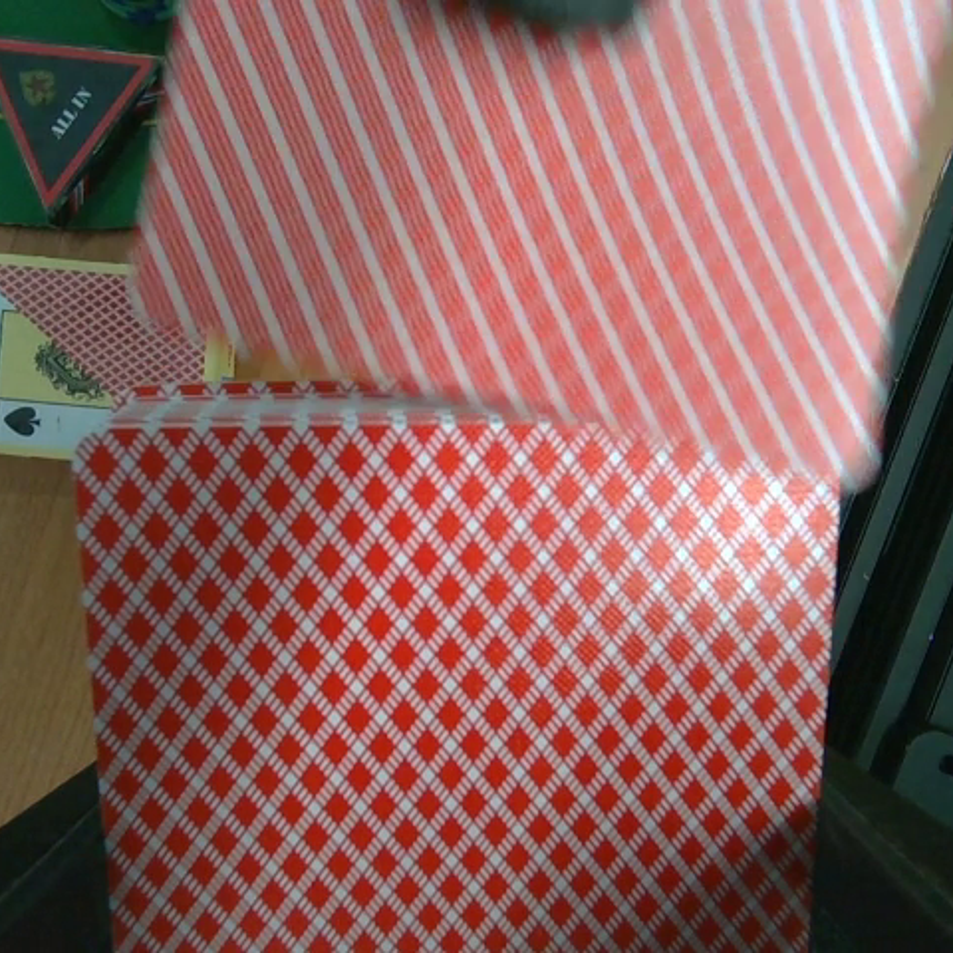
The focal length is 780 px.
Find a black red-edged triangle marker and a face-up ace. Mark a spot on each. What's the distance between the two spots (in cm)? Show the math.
Black red-edged triangle marker: at (62, 118), depth ≈ 25.4 cm
Face-up ace: at (16, 388), depth ≈ 24.8 cm
Difference in the image plane ≈ 9.1 cm
Depth difference = 25.4 - 24.8 = 0.6 cm
Straight-line distance = √(difference in the image plane² + depth difference²) = √(9.1² + 0.6²) = 9.1 cm
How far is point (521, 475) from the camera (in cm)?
6.2
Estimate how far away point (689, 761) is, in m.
0.067
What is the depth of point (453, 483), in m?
0.062
